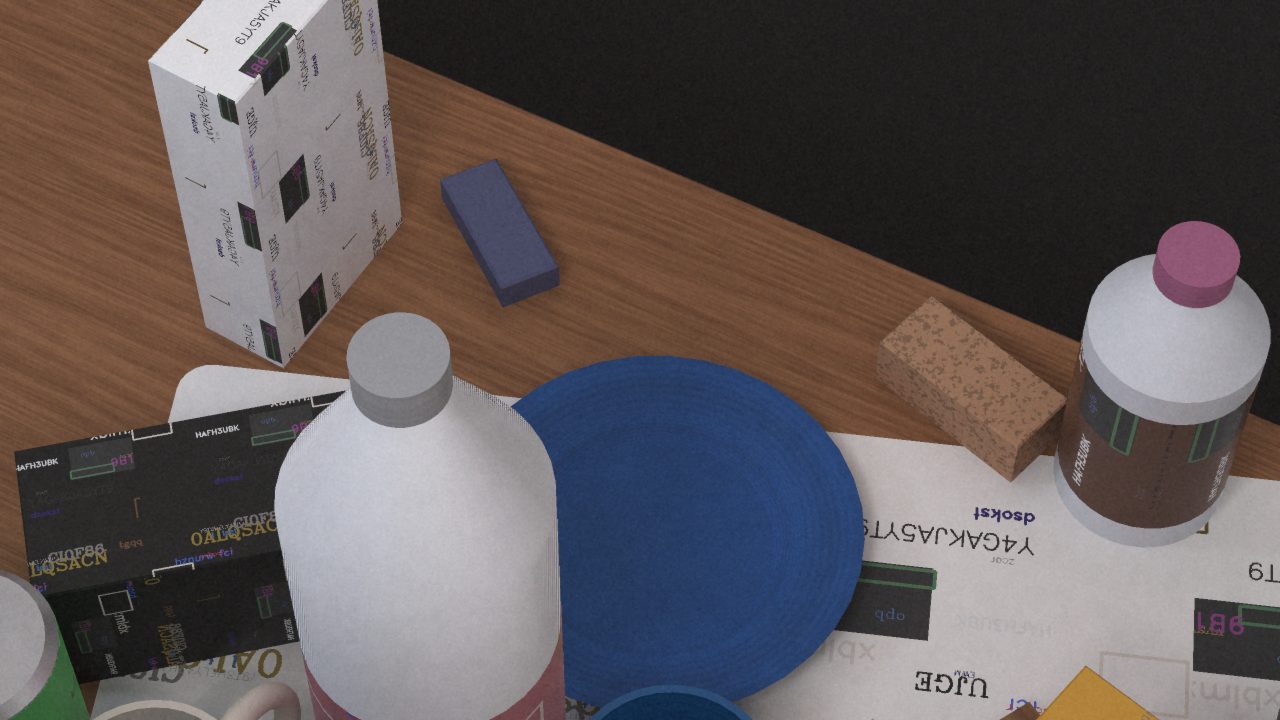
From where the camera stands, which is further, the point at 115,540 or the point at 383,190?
the point at 383,190

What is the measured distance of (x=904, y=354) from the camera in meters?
1.176

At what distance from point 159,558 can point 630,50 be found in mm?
728

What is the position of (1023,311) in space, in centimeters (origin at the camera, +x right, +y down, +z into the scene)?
(23.2, -2.9, 173.8)

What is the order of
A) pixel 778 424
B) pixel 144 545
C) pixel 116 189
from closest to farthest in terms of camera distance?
pixel 144 545 < pixel 778 424 < pixel 116 189

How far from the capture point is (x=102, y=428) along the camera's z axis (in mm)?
1189

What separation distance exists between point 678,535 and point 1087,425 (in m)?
0.169

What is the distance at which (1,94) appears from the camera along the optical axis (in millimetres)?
1288

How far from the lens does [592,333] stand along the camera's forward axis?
47.87 inches

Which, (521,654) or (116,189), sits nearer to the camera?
(521,654)

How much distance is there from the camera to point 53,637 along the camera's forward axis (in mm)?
998

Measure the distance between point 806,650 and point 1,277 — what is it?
1.269 ft

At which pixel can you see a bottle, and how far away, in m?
[1161,390], 1.068 m

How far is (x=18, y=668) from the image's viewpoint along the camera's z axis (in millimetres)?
988

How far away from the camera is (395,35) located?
1.840 metres

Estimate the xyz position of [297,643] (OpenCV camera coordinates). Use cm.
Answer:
(-13.5, 11.2, 113.2)

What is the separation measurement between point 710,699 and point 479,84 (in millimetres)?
887

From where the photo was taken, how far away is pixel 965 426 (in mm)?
1171
